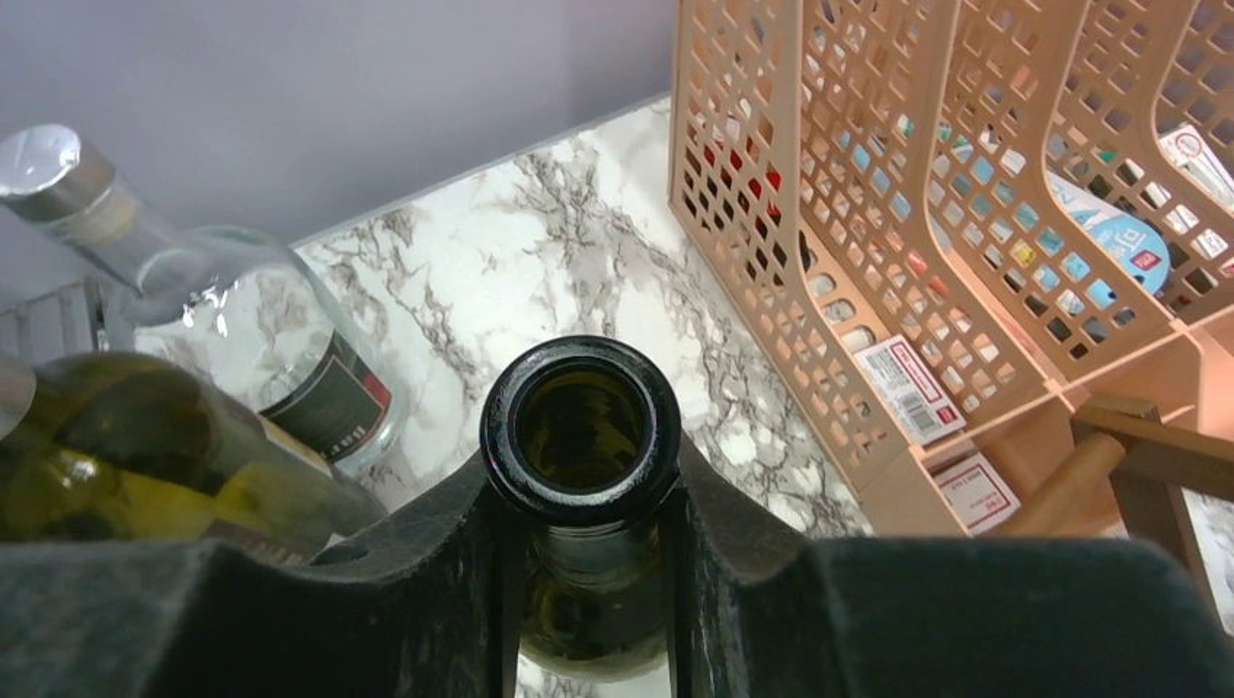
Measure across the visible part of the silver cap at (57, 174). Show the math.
True span ≈ 3.2 cm
Opposite edges: (57, 125), (57, 218)
Span in pixels = 218 − 125 = 93 px
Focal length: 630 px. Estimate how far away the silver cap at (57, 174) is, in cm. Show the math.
Distance = focal length × true span / span in pixels = 630 × 3.2 / 93 = 21.7 cm
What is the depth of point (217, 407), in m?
0.226
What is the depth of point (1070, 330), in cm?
39.2
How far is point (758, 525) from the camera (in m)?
0.084
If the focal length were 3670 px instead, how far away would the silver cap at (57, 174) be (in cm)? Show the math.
Distance = focal length × true span / span in pixels = 3670 × 3.2 / 93 = 126.3 cm
